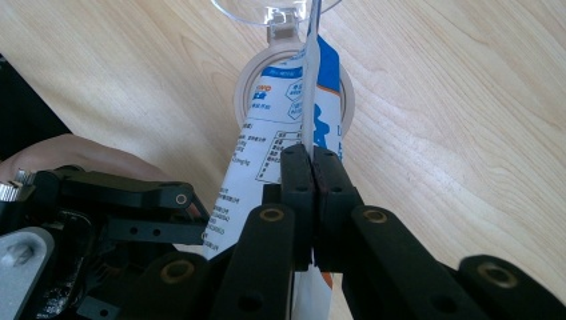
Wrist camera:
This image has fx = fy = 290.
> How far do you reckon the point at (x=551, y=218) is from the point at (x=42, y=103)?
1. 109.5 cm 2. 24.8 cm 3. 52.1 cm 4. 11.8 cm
3. 52.1 cm
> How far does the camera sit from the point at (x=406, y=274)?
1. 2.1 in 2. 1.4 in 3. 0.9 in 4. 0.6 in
1. 2.1 in
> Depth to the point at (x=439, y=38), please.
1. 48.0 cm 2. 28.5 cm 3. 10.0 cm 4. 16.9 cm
2. 28.5 cm
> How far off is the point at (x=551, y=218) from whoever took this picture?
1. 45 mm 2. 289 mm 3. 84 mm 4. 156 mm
2. 289 mm
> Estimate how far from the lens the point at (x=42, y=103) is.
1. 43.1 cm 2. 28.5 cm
2. 28.5 cm
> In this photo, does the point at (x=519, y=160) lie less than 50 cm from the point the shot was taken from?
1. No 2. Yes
2. Yes
